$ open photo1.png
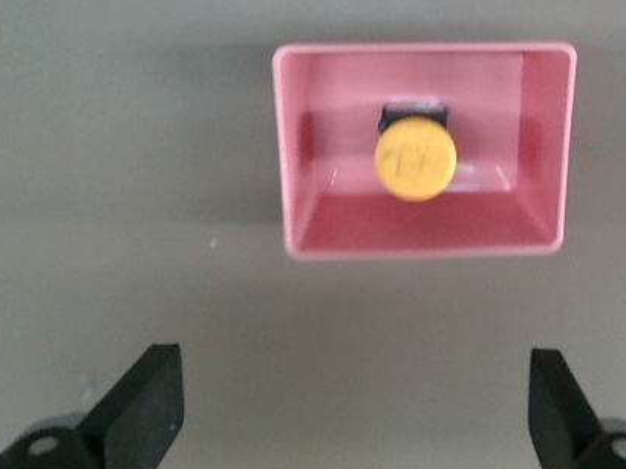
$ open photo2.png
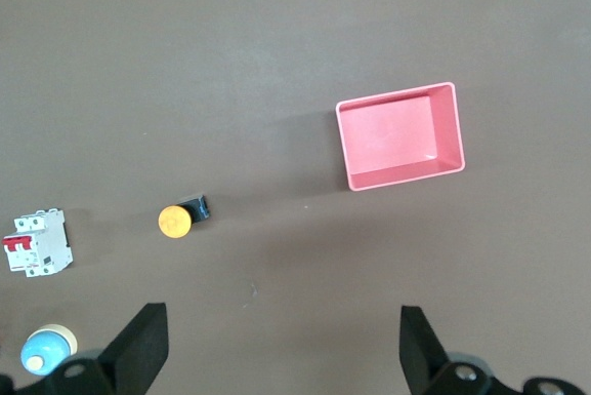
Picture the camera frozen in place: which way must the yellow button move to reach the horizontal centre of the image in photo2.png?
right
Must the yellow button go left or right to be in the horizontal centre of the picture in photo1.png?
left
